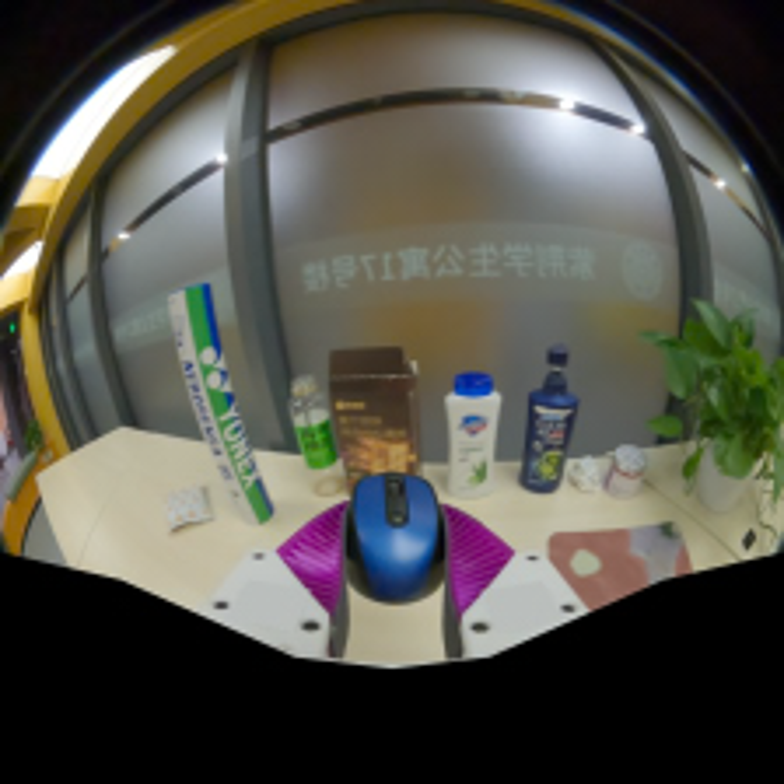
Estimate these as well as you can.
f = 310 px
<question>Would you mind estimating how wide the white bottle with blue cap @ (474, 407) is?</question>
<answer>6.8 cm</answer>
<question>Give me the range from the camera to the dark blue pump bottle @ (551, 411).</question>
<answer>39.5 cm</answer>
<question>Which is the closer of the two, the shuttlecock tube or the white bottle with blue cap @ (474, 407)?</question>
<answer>the shuttlecock tube</answer>
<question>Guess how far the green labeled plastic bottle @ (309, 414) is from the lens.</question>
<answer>46.2 cm</answer>
